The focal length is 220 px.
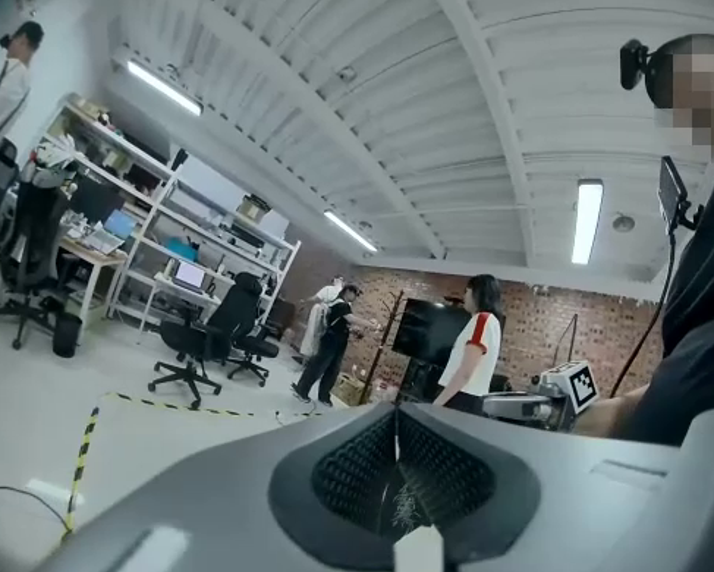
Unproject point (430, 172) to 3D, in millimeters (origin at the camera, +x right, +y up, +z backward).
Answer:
(766, 1251, -2168)

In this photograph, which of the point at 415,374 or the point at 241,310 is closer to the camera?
the point at 241,310

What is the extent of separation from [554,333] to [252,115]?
458.7cm

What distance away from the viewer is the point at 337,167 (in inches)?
109.23

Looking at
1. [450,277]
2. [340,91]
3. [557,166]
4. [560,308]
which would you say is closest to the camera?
[557,166]

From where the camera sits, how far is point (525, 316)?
2.329 m

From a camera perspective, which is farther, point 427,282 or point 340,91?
point 427,282

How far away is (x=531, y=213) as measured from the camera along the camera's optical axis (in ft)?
6.308

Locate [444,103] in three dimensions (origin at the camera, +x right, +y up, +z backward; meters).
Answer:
(0.639, 1.459, -1.370)

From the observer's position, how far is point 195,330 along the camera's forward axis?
167.0 centimetres

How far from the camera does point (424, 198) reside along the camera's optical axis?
2.645m

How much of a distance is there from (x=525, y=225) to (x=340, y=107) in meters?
2.238

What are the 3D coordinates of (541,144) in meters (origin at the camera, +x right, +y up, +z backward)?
(1.417, 1.160, -1.214)

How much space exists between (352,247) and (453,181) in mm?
2914

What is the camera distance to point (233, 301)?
2.007m

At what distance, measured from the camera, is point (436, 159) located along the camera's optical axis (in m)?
1.962

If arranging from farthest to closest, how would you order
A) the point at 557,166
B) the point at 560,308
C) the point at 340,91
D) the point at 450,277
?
the point at 450,277 > the point at 560,308 > the point at 340,91 > the point at 557,166

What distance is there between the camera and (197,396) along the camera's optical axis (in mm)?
1475

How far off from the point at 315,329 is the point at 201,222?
2.417 m

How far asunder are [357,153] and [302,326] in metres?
4.305

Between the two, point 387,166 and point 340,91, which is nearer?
point 340,91

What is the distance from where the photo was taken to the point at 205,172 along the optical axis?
4.177 meters

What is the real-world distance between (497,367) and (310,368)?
7.681ft
